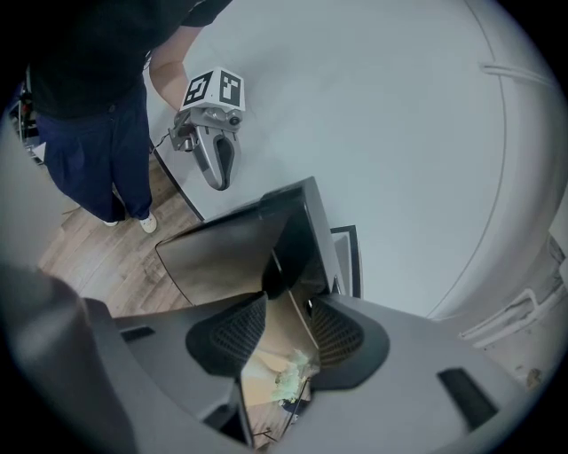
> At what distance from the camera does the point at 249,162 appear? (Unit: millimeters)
Looks like 654 mm.
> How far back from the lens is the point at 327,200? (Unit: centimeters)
I'd estimate 66.8 cm.
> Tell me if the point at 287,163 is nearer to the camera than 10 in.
No
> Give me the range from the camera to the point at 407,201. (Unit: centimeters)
I'd say 51.8 cm.
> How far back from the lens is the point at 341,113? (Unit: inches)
Somewhere near 15.8 in.
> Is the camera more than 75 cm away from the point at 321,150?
No
